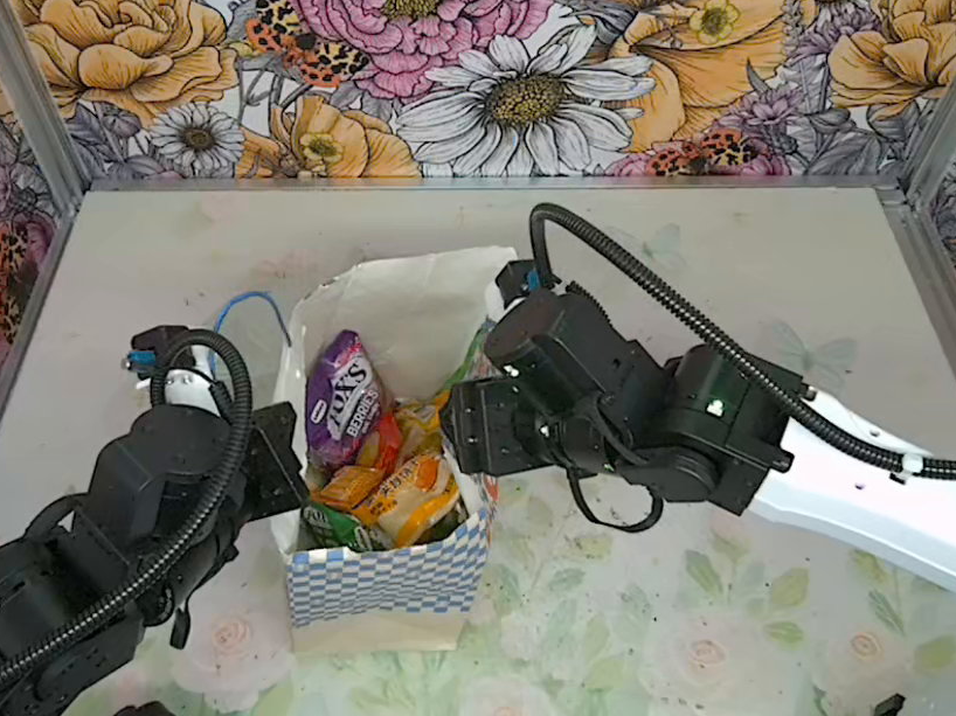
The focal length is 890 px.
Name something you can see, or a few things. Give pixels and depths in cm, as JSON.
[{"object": "small orange snack packet", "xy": [348, 489], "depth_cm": 80.5}, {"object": "small red orange packet", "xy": [389, 442], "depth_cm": 83.2}, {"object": "purple candy bag", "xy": [345, 403], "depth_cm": 88.1}]
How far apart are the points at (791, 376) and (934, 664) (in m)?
0.544
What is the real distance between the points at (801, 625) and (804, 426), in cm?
51.7
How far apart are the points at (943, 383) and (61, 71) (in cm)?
114.0
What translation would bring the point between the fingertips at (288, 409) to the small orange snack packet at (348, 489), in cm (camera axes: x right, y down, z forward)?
3.2, 9.2, 11.7
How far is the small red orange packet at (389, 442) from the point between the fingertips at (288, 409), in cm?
16.8
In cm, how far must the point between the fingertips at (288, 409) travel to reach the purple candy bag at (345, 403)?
19.6
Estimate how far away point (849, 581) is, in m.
0.899
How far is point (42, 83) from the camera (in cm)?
111.1
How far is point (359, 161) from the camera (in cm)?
124.8
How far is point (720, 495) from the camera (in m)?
0.491
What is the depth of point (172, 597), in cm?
50.1
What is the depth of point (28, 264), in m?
1.148
